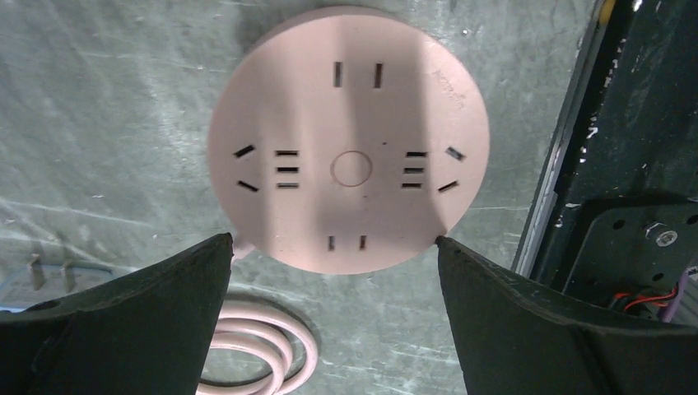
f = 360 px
Question: Which direction, right or left, do you sweep the white power strip located at (39, 283) to get it farther from the gripper, as the camera sees it?
A. right
B. left
Answer: B.

Question: A point further along the ray from the round pink socket puck located at (350, 131) past the white power strip located at (39, 283) lies on which side of the white power strip located at (39, 283), left or right?
A. right
B. left
Answer: B.

